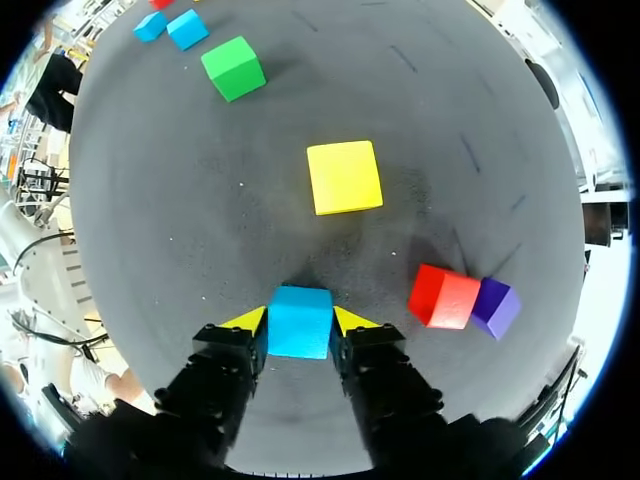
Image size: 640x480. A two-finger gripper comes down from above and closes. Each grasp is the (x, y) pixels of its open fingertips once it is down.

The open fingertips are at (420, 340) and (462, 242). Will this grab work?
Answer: Yes

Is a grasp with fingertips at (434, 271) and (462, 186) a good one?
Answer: No

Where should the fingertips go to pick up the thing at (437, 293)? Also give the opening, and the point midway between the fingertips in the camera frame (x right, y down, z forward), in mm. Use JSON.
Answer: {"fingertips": [[411, 330], [451, 247]], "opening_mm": 57, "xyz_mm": [78, 35, 110]}

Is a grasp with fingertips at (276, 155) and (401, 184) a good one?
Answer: Yes

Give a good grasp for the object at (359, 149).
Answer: [[291, 191], [385, 179]]

